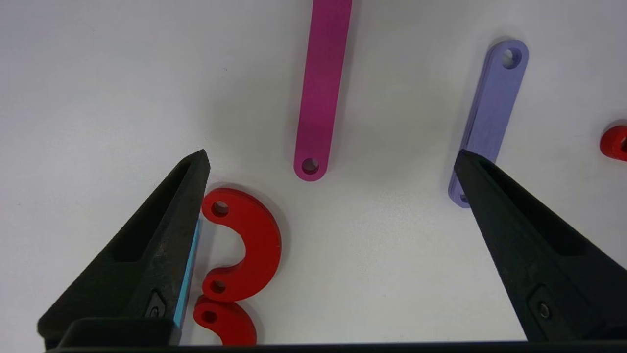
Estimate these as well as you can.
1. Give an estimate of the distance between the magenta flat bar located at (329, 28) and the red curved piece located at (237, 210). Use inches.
~4.1 in
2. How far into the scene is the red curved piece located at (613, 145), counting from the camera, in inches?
~6.6 in
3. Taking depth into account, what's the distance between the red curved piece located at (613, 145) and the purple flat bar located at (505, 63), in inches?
~2.9 in
